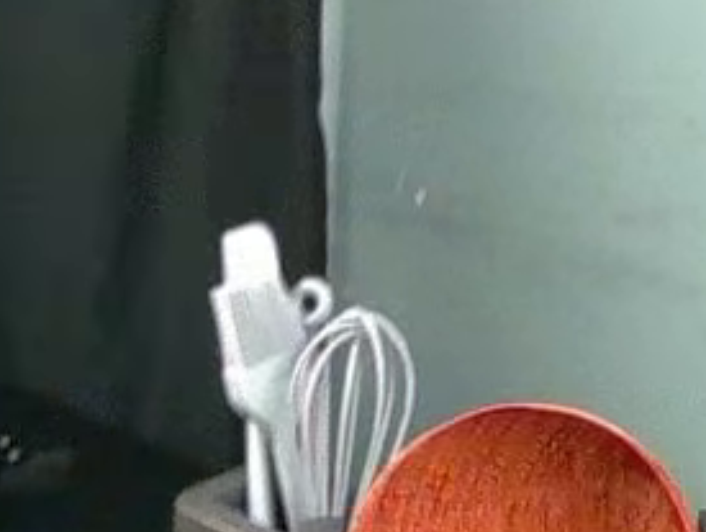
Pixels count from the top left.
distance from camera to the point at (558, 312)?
91.0 centimeters or so.
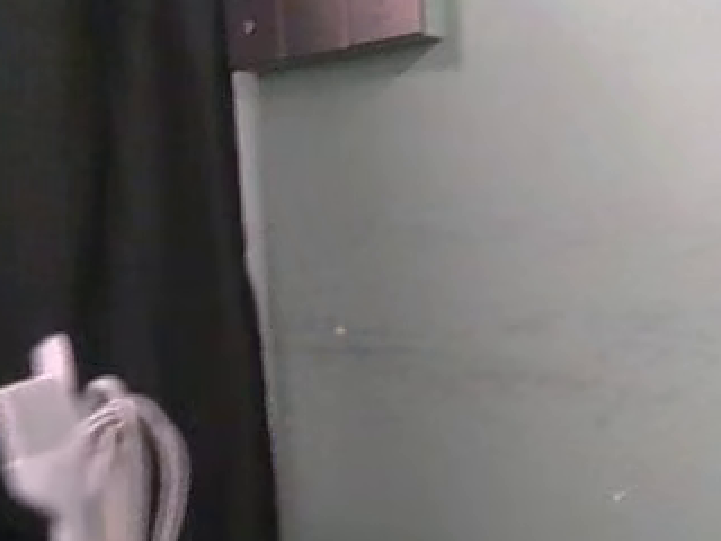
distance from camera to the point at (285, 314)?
102.0 centimeters or so.
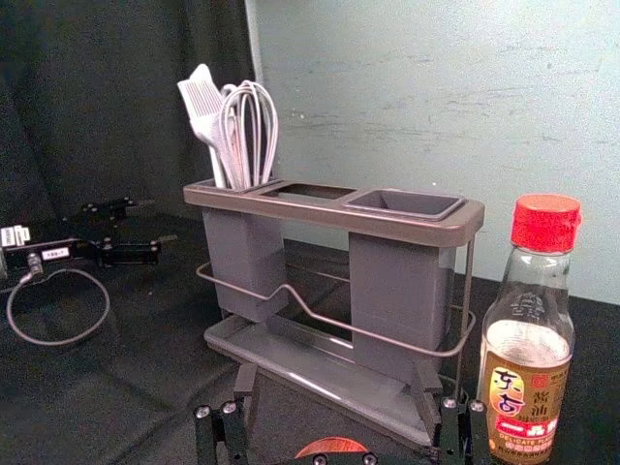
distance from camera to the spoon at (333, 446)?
23.6 centimeters or so.
